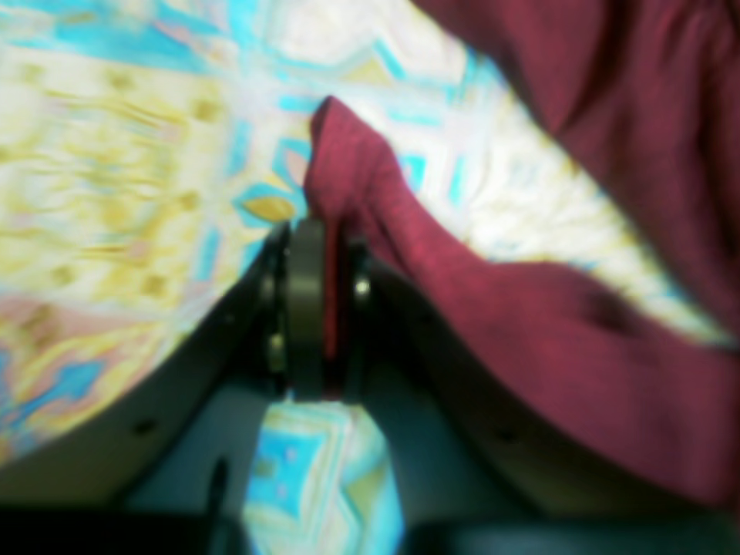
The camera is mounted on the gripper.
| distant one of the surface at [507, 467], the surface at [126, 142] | The surface at [126, 142]. |
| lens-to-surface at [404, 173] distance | 0.14 m. |
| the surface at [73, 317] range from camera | 0.14 m. |
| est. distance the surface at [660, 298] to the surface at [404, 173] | 0.09 m. |
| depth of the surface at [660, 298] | 0.14 m. |
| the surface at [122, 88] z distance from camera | 0.14 m. |
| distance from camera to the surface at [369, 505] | 0.14 m. |
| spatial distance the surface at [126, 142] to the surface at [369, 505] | 0.15 m. |
